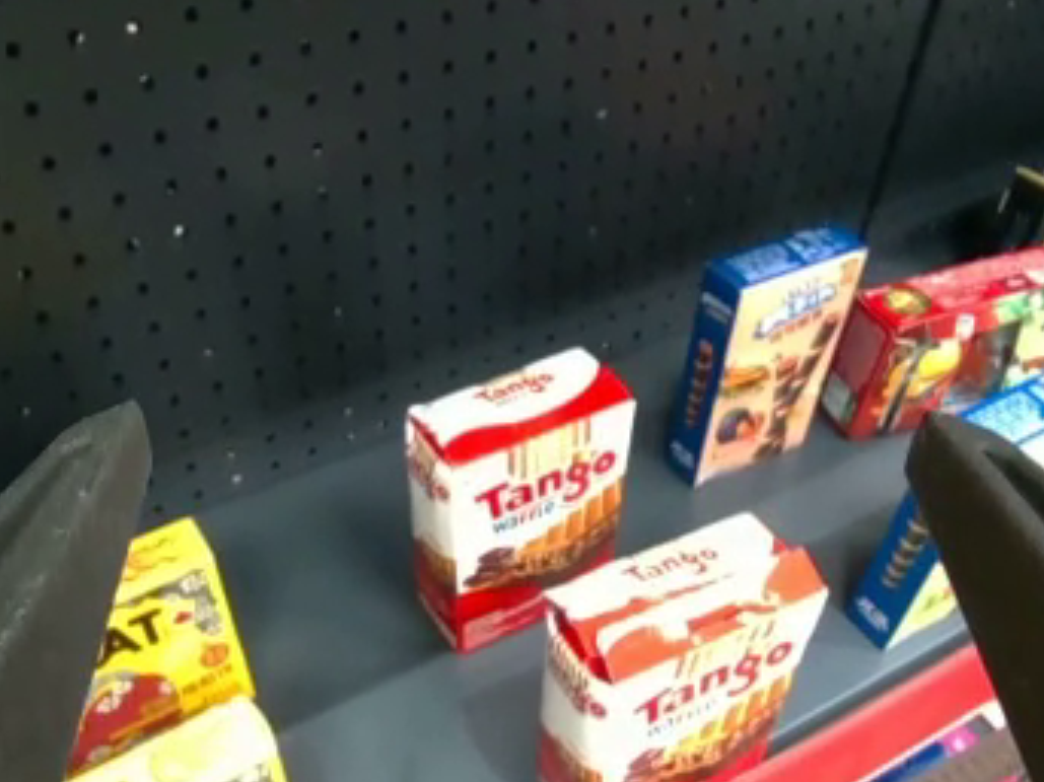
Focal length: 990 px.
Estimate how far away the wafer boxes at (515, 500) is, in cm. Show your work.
Physical span: about 10.8 cm
Opposite edges: (414, 538), (629, 459)
Apparent span = sqrt((629 - 414)^2 + (538 - 459)^2) = 229 px
Depth = focal length * physical span / apparent span = 990 * 10.8 / 229 = 46.7 cm
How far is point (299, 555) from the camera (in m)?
0.556
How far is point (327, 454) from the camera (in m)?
0.599
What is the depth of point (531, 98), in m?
0.514
